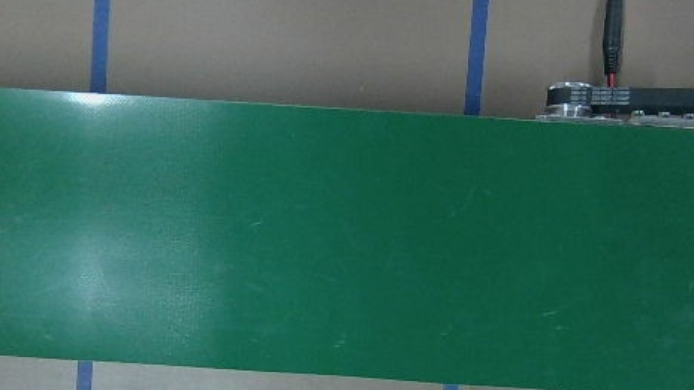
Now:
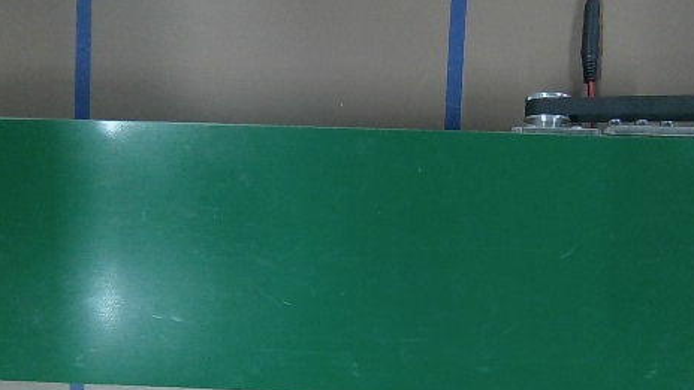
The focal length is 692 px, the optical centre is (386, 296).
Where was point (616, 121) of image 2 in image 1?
[640, 113]
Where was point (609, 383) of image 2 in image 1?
[624, 373]
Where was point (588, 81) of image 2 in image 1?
[609, 73]
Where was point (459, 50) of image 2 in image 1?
[481, 37]
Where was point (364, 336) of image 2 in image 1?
[381, 321]
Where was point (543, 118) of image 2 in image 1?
[565, 108]
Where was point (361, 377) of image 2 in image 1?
[377, 361]
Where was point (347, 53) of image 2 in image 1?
[368, 36]
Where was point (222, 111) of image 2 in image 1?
[240, 91]
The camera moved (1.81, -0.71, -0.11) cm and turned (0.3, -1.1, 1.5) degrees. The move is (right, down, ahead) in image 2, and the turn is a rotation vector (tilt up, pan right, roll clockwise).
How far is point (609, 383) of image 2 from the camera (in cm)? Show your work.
Match in image 1: (624, 373)
Lens distortion: small
Without the rotation = (624, 373) rotated by (-0.3, 1.1, -1.5) degrees = (641, 371)
Parallax in x = 641 − 609 = 32 px
Pixels from centre = 641 − 386 = 255 px
Depth = (focal length × move right − pixels from centre × move ahead) / parallax = (692 × 1.81 − 255 × (-0.11)) / 32 = (1252.52 − (-28.05)) / 32 = 1280.57 / 32 = 40.0 cm
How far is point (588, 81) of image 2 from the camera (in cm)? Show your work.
Match in image 1: (609, 73)
Lens distortion: small
Without the rotation = (609, 73) rotated by (-0.3, 1.1, -1.5) degrees = (617, 70)
Parallax in x = 617 − 588 = 29 px
Pixels from centre = 617 − 386 = 231 px
Depth = (focal length × move right − pixels from centre × move ahead) / parallax = (692 × 1.81 − 231 × (-0.11)) / 29 = (1252.52 − (-25.41)) / 29 = 1277.93 / 29 = 44.1 cm
